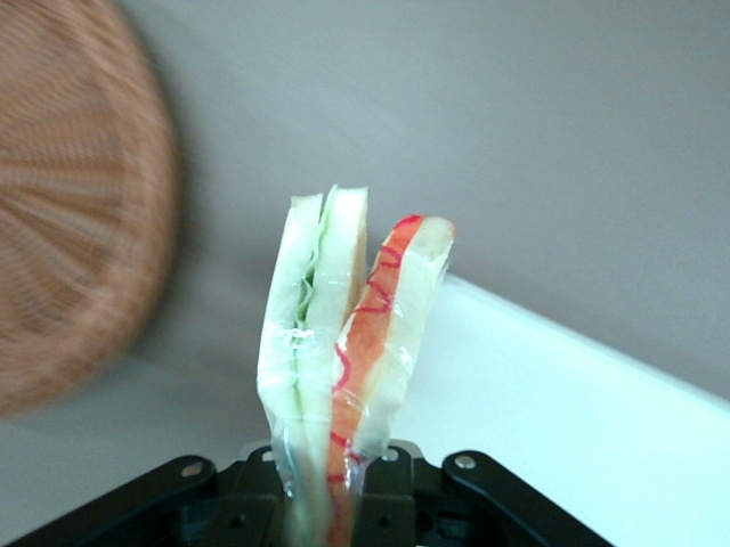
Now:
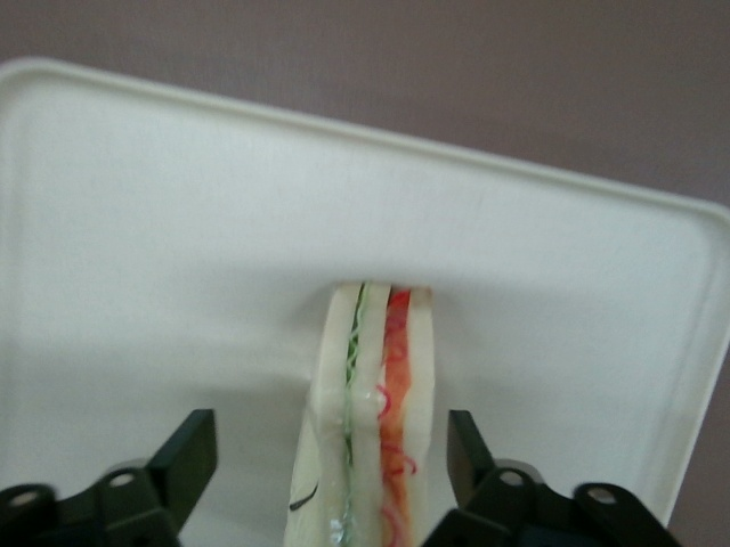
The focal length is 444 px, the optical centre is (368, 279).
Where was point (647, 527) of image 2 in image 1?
on the gripper
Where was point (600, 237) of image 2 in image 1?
out of view
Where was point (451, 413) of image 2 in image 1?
on the gripper
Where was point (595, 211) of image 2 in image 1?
out of view
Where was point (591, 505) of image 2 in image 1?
on the gripper
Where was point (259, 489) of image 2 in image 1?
out of view
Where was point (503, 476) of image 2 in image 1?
on the gripper
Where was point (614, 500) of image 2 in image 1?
on the gripper
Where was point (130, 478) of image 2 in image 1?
on the gripper
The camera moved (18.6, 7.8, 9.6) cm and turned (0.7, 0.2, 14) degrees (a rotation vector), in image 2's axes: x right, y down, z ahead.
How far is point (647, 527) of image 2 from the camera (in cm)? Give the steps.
In image 1: it moves with the camera, so can't triangulate
Depth by eye: about 9.0 cm
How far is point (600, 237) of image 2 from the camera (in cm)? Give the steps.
In image 1: out of view, so can't triangulate
Depth by eye: about 22.6 cm
